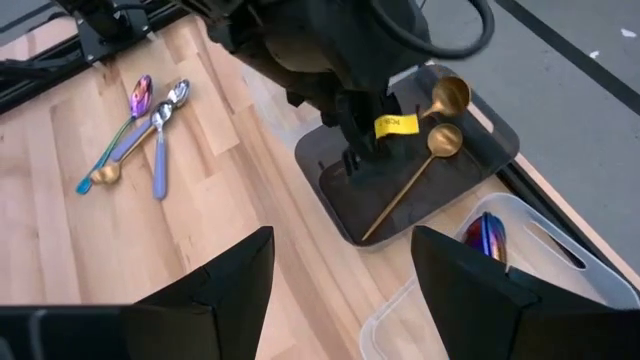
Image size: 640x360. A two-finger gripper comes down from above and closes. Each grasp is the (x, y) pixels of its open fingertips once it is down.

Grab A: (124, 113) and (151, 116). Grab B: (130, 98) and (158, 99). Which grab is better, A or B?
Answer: B

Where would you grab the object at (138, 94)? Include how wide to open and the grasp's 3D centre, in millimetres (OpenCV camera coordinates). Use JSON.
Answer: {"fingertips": [[128, 96], [161, 99]], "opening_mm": 64, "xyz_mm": [-280, -137, 524]}

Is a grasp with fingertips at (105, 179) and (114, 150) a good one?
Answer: No

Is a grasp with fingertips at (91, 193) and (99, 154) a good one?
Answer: No

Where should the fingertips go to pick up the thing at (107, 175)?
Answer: [[102, 190], [109, 161]]

